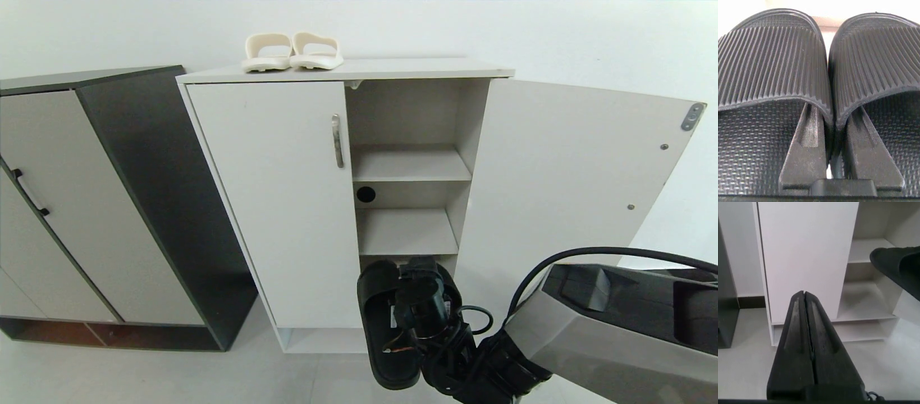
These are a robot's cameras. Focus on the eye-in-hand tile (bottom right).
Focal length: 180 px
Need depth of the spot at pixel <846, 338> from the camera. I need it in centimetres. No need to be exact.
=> Depth: 73 cm.
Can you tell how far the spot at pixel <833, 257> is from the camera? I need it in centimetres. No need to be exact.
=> Maybe 51 cm.
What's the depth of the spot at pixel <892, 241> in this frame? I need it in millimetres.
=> Approximately 701 mm.
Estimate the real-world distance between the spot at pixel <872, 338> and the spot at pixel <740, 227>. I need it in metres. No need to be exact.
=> Approximately 0.65 m.
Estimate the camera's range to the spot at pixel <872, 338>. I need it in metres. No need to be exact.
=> It's 0.75 m away.
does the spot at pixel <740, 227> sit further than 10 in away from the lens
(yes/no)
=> yes
